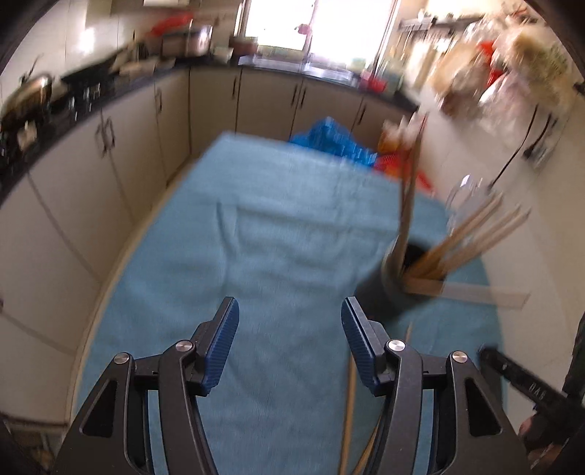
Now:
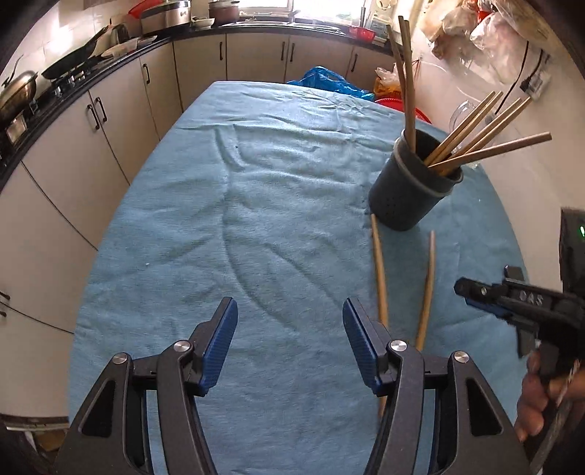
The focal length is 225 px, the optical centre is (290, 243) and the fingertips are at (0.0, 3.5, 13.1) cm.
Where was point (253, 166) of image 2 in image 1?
[250, 253]
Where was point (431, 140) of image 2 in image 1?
[420, 250]
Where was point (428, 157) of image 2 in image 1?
[415, 265]
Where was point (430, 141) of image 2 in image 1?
[419, 251]
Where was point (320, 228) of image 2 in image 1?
[307, 322]
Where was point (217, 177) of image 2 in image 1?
[216, 261]
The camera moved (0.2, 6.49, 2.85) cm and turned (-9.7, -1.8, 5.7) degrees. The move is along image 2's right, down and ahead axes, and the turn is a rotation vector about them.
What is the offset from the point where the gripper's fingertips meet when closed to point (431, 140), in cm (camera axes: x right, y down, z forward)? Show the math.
In image 1: (420, 250)
Lens distortion: too large to triangulate
Depth ≈ 20.4 cm
Right of the camera ≈ 16.4 cm
Down from the camera ≈ -12.0 cm
Offset = (right, down, depth) - fingertips = (16.4, -12.0, 20.4) - (0.0, 3.5, 13.1) = (16.4, -15.5, 7.3) cm
Between the fingers? no
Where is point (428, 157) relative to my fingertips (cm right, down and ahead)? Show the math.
In image 1: (415, 265)
Lens distortion: too large to triangulate
Depth ≈ 20.8 cm
Right of the camera ≈ 15.6 cm
Down from the camera ≈ -9.8 cm
Offset = (right, down, depth) - fingertips = (15.6, -9.8, 20.8) - (0.0, 3.5, 13.1) = (15.6, -13.3, 7.7) cm
Between the fingers? no
